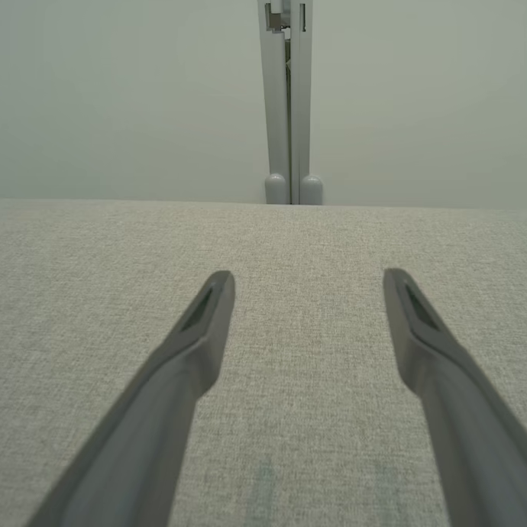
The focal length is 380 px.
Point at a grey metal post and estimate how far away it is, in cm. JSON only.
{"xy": [286, 92], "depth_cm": 60.8}
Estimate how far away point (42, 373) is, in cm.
19.3
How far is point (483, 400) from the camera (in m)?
0.069
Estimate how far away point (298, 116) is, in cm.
62.3
